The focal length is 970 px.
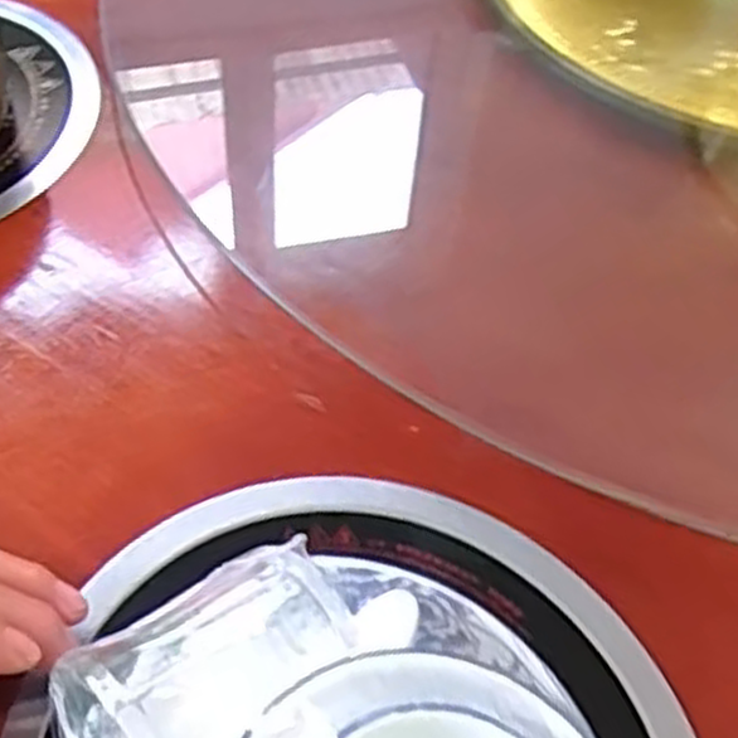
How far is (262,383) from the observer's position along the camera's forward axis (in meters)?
0.404

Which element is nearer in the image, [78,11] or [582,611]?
[582,611]

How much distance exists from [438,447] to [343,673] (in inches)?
5.36

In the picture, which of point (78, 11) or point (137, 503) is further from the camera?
point (78, 11)

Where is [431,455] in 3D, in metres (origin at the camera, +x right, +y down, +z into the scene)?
(0.023, 0.033, 0.392)

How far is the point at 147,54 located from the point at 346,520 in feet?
4.808

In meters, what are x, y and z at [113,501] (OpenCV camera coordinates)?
(-0.097, 0.050, 0.363)

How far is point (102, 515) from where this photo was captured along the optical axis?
0.359 m

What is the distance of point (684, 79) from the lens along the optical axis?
0.503m

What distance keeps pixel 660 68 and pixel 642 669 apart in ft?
1.022

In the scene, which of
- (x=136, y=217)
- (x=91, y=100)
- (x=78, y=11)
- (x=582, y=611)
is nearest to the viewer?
(x=582, y=611)

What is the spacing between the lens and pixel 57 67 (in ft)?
1.662

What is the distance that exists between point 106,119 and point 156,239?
0.326ft

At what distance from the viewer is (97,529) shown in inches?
13.97

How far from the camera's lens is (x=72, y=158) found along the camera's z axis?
47.4cm

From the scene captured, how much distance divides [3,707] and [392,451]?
167 millimetres

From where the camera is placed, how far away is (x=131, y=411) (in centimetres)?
39.2

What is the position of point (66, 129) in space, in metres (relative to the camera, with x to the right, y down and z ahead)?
(-0.157, -0.124, 0.478)

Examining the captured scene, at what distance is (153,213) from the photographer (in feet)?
1.474

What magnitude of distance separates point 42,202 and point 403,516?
23.1cm

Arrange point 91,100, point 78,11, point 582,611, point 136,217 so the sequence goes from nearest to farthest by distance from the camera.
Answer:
point 582,611 < point 136,217 < point 91,100 < point 78,11

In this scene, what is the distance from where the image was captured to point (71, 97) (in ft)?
1.616
